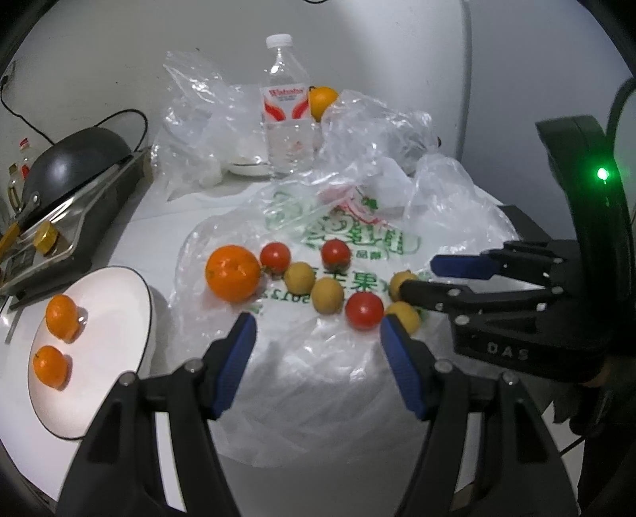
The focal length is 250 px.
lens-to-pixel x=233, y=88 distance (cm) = 25.8
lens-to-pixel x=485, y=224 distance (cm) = 22.3
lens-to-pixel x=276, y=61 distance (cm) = 22.2
